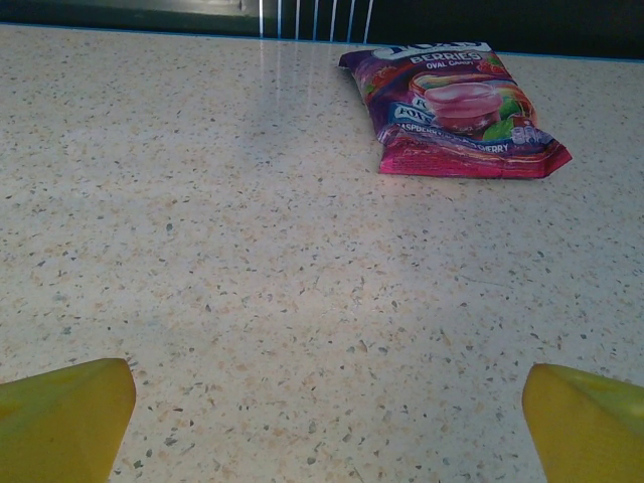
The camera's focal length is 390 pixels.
nearer to lens (the spot at pixel (224, 15) / the spot at pixel (622, 259)): spot at pixel (622, 259)
dist the spot at pixel (122, 125) to the spot at pixel (445, 352) (cm): 25.3
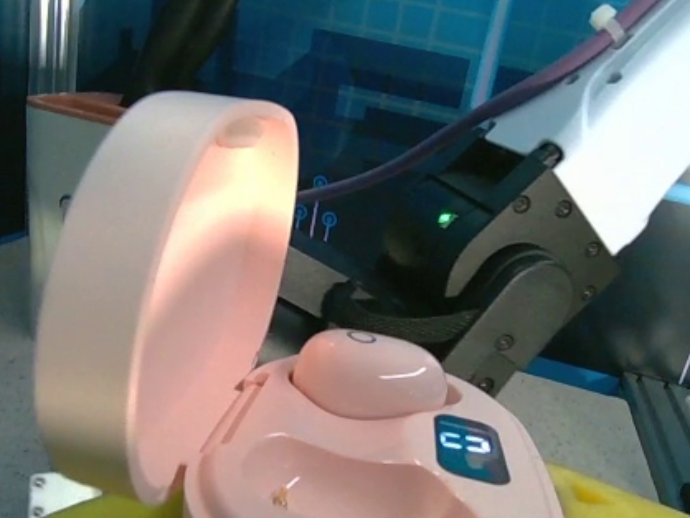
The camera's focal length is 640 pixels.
nearer to lens (the spot at pixel (18, 165) / the spot at pixel (672, 175)): spot at pixel (672, 175)
dist the spot at pixel (293, 464) to the spot at pixel (273, 117) (cm): 4.0
